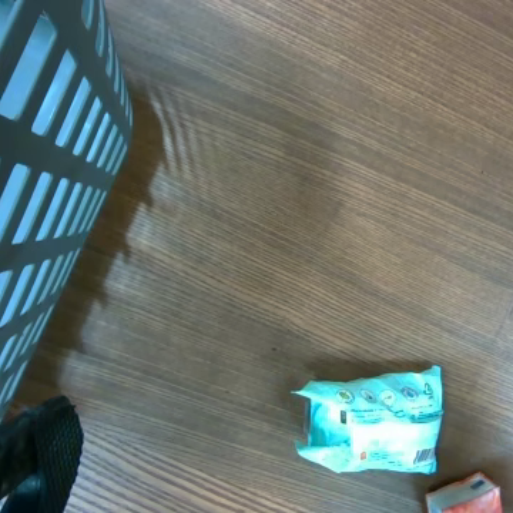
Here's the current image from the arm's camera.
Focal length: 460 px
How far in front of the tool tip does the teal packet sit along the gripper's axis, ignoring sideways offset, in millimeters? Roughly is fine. 164 millimeters.
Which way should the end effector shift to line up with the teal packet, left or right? Right.
